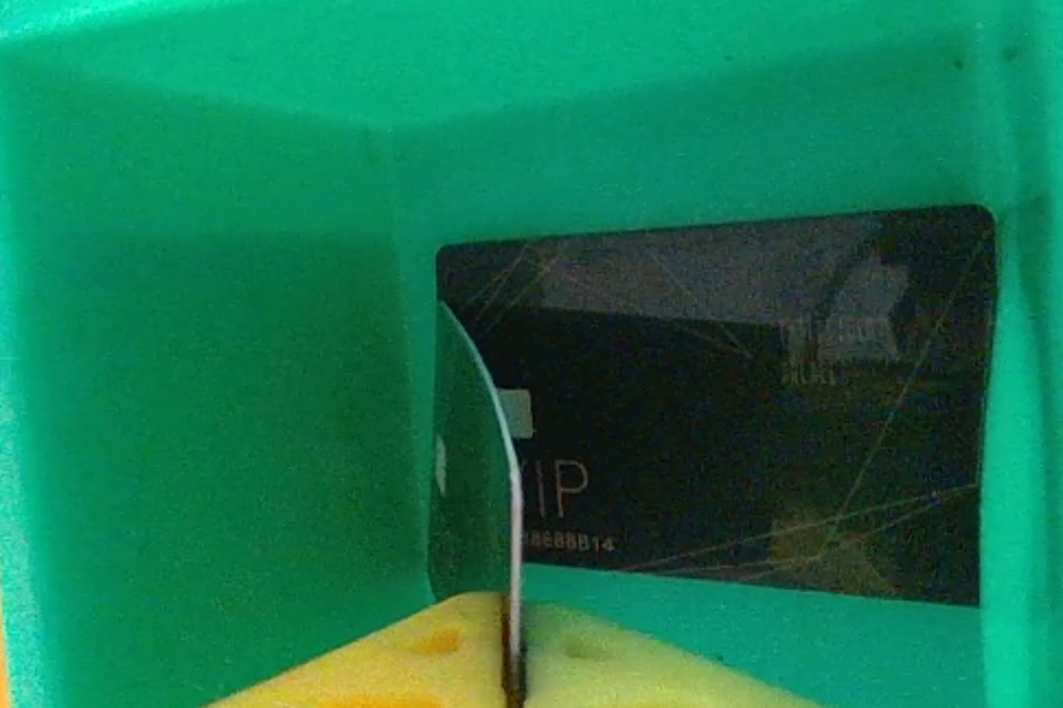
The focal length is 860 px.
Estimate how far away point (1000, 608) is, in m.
0.117
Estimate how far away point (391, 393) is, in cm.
15.8
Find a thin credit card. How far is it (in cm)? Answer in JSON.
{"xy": [478, 472], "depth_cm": 12.8}
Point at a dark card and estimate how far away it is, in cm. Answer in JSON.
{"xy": [752, 426], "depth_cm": 13.1}
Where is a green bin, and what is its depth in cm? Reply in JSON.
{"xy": [185, 340], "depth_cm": 11.8}
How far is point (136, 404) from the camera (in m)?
0.111
